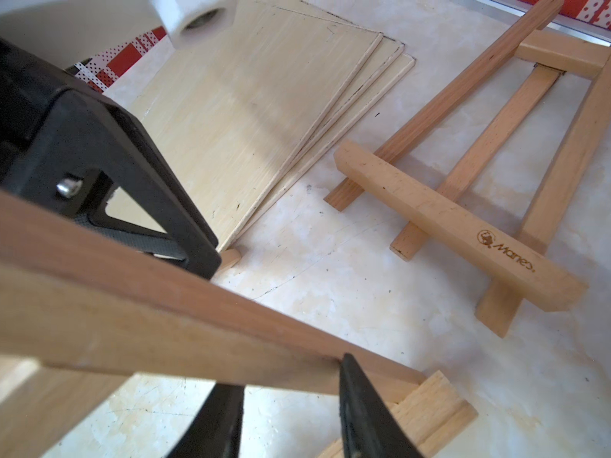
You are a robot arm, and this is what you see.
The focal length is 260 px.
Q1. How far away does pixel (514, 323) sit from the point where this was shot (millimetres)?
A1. 216 mm

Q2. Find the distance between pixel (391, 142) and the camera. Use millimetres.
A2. 264 mm

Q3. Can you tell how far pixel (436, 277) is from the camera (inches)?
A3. 9.4 in

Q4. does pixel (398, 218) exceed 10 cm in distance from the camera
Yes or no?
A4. yes

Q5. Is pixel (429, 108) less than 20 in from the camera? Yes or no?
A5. yes

